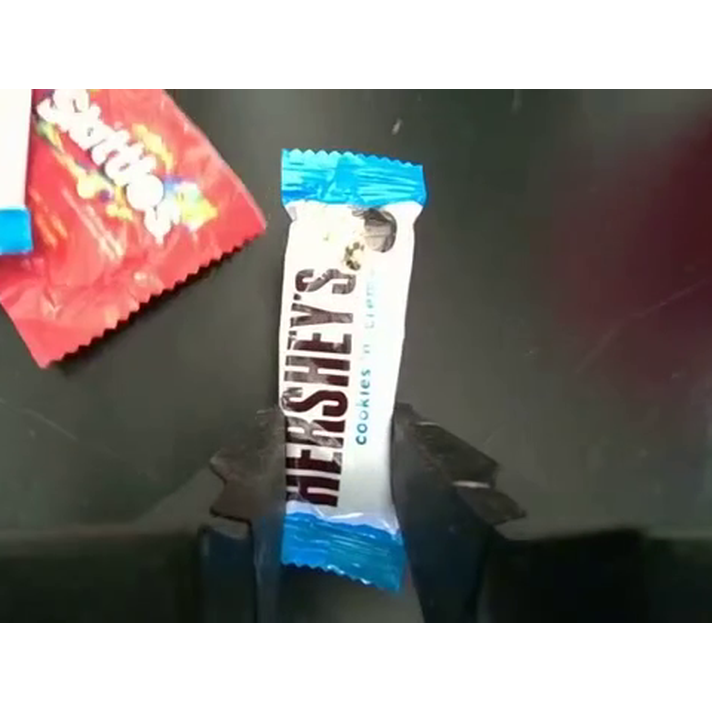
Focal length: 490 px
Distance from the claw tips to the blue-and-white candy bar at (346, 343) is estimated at 2cm.
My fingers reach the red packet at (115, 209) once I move 6cm left, 5cm up and 5cm forward.
